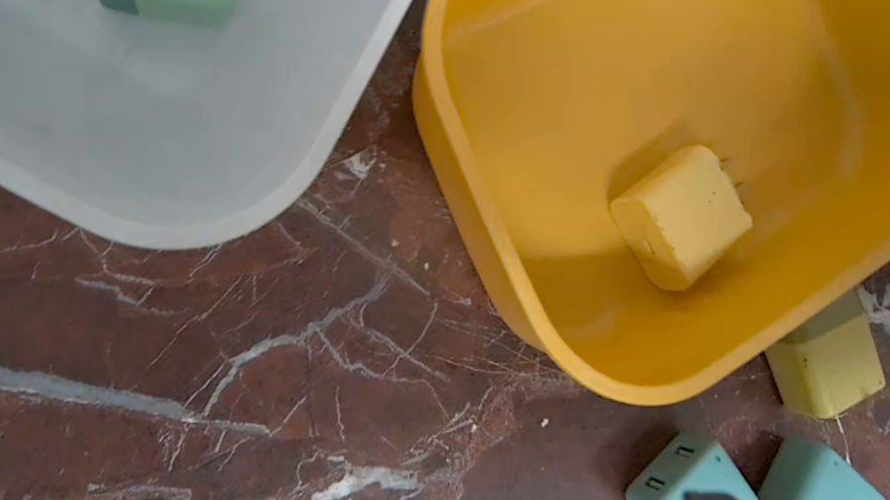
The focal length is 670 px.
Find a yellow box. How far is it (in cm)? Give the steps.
Location: (825, 364)
Edge pixels: (780, 390), (872, 336)
Size in pixels = √((872 − 780)² + (390 − 336)²) = 107 px
Physical size ≈ 4.6 cm
Depth = focal length × physical size / size in pixels = 670 × 4.6 / 107 = 28.8 cm
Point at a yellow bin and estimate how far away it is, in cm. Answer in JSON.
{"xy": [731, 2], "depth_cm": 33.4}
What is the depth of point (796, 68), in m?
0.339
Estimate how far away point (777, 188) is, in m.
0.322
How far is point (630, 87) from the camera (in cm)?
30.8
